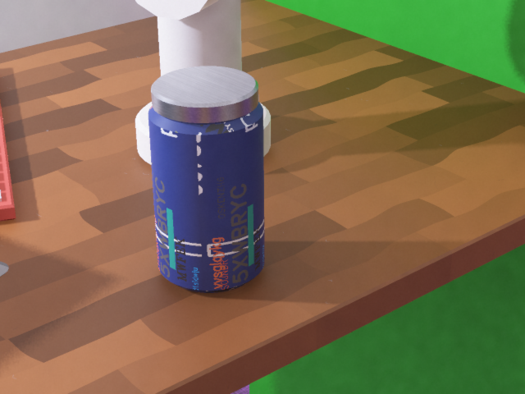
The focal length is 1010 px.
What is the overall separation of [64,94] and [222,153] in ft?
1.445

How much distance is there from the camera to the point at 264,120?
35.89 inches

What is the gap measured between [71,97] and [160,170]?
15.68 inches

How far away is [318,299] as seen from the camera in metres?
0.716

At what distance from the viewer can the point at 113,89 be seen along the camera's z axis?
1075 millimetres

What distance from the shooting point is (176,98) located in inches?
26.13

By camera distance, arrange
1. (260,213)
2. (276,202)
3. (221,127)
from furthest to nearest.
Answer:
(276,202) > (260,213) > (221,127)

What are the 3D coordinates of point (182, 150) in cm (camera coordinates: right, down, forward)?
(-5.3, -3.1, 66.8)

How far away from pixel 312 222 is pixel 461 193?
137mm

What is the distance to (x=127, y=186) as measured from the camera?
0.873 m

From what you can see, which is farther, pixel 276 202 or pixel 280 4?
pixel 280 4

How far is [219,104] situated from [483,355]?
2.261 feet

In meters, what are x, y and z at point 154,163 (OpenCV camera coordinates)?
(-0.074, -0.023, 0.694)

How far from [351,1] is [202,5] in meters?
0.442

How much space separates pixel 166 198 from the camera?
2.279ft

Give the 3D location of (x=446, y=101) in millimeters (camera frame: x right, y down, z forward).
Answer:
(189, -98, 1036)

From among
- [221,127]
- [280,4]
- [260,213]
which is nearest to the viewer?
[221,127]

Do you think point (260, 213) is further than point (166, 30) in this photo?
No

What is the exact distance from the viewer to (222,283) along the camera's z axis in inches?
28.16

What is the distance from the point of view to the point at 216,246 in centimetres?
70.0

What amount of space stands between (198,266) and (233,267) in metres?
0.024

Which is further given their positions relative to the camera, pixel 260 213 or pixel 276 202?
pixel 276 202

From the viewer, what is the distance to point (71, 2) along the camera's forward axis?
147.4 cm
